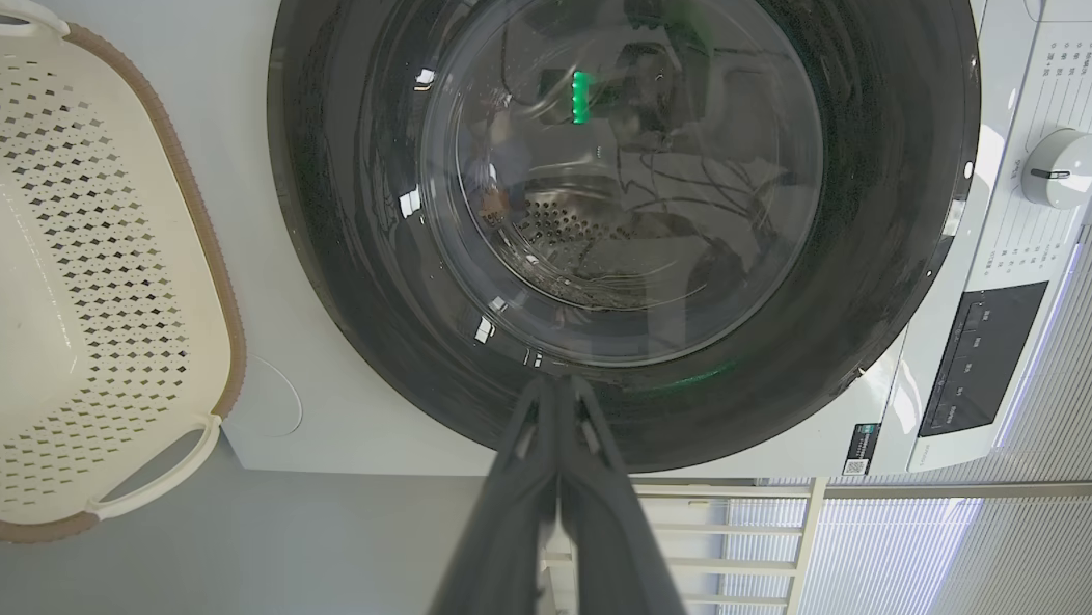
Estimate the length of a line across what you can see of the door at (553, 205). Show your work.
Actual span ≈ 42.8 cm
Endpoints: (281, 205), (947, 205)
Span in pixels = 947 - 281 = 666 px
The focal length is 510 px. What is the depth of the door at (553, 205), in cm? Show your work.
Depth = focal length * actual span / span in pixels = 510 * 42.8 / 666 = 32.8 cm
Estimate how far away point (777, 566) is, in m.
1.465
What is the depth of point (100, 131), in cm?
34.5
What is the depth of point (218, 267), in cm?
39.3
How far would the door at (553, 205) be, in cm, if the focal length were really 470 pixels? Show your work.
Depth = focal length * actual span / span in pixels = 470 * 42.8 / 666 = 30.2 cm
